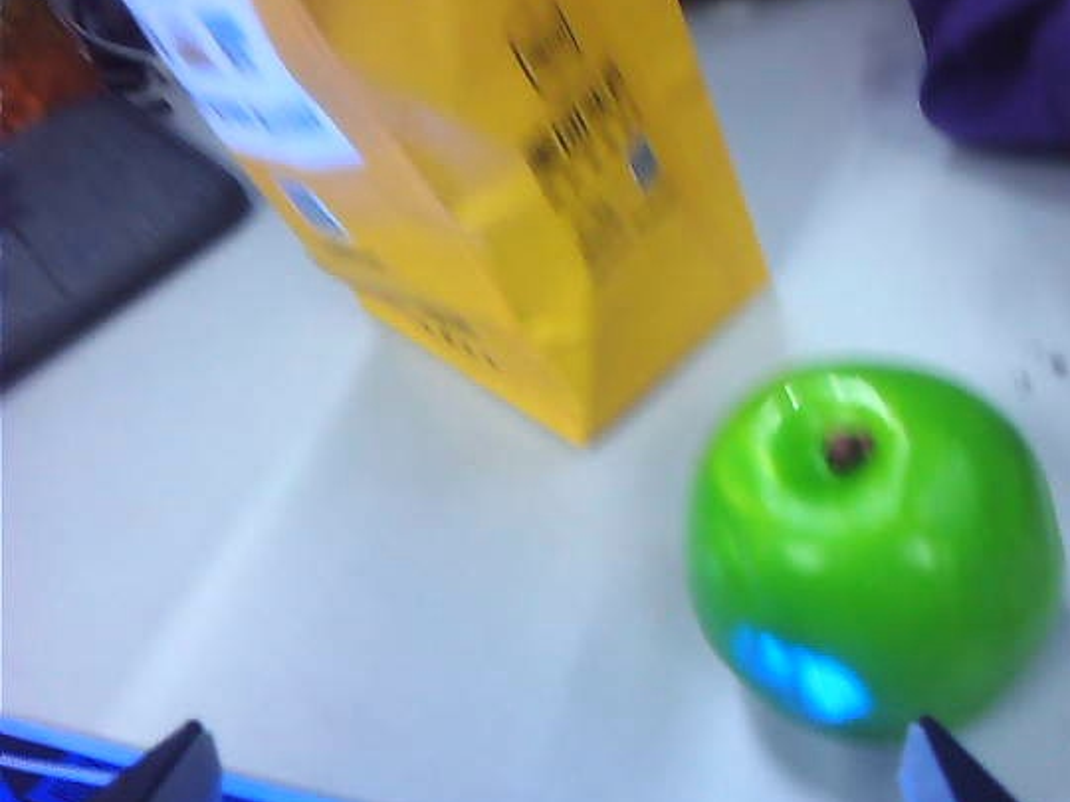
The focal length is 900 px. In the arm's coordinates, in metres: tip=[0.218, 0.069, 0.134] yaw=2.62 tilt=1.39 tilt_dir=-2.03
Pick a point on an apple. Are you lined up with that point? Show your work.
Apple: pixel (876, 549)
Going straight down, the gripper lands: below the image
Offset right in the image ~ 0.034 m
Offset up in the image ~ 0.058 m
Image right, in the arm's axes = (cos(yaw), sin(yaw)) = (cos(2.62), sin(2.62)) = (-0.867, 0.498)
Image up, in the arm's axes = (-sin(yaw), cos(yaw)) = (-0.498, -0.867)
Move = offset right * image right + offset up * image up = 0.034 * (-0.867, 0.498) + 0.058 * (-0.498, -0.867) = (-0.058, -0.033) m
Goal = tip + move = (0.218, 0.069) + (-0.058, -0.033) = (0.160, 0.036) m
Length of the move = sqrt((-0.058)**2 + (-0.033)**2) = 0.067 m
Lined up (within 0.02 m)? 0.067 >= 0.02, so no
